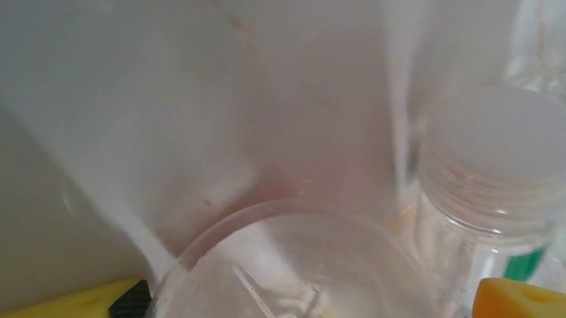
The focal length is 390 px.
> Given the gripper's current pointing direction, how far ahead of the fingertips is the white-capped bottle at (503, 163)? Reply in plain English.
Counting only the direction the gripper points, the white-capped bottle at (503, 163) is ahead of the jaw tips by 1.3 centimeters.
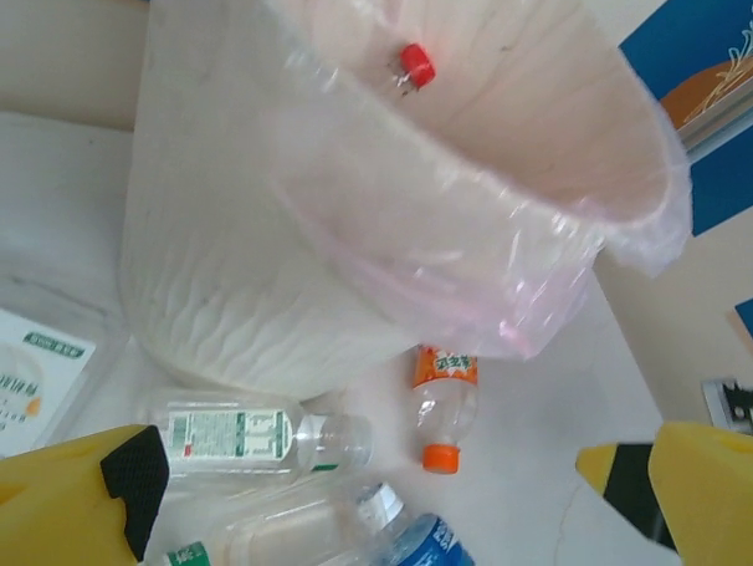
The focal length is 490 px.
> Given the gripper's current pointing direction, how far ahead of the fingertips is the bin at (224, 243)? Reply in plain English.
Counting only the direction the gripper points, the bin at (224, 243) is ahead of the jaw tips by 11.6 centimeters.
